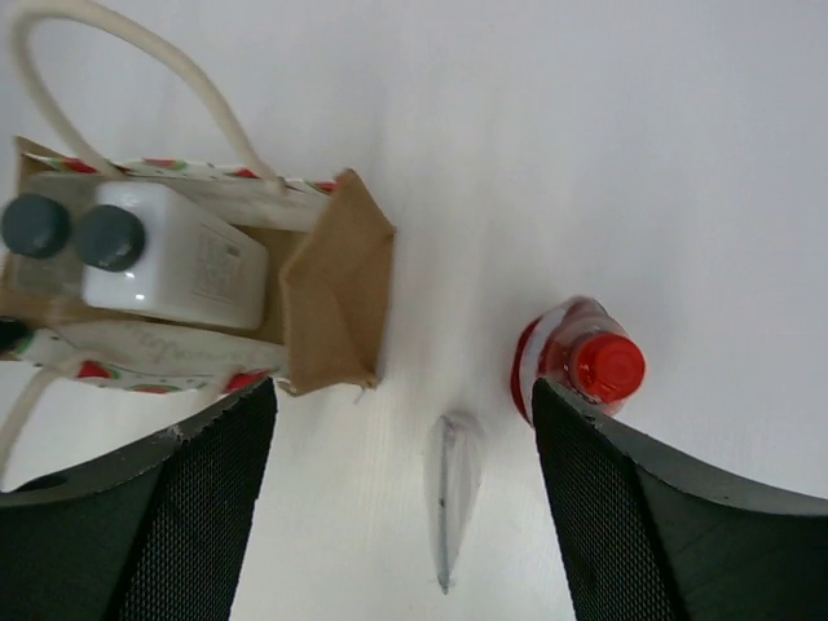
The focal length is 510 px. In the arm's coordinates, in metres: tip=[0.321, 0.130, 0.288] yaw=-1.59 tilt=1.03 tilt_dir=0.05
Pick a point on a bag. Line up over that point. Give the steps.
Bag: at (326, 233)
Spot straight below the gripper: (440, 390)
Offset right in the image: about -0.060 m
Offset up in the image: about 0.089 m
Image right, in the arm's axes = (cos(yaw), sin(yaw)) = (cos(-1.59), sin(-1.59)) = (-0.019, -1.000)
Image up, in the arm's axes = (-sin(yaw), cos(yaw)) = (1.000, -0.019)
Move = offset right * image right + offset up * image up = -0.060 * (-0.019, -1.000) + 0.089 * (1.000, -0.019) = (0.090, 0.058) m
Goal = tip + move = (0.321, 0.130) + (0.090, 0.058) = (0.411, 0.188) m
Length of the move = sqrt(0.090^2 + 0.058^2) = 0.107 m
Already lined up (within 0.02 m)? 0.107 >= 0.02, so no
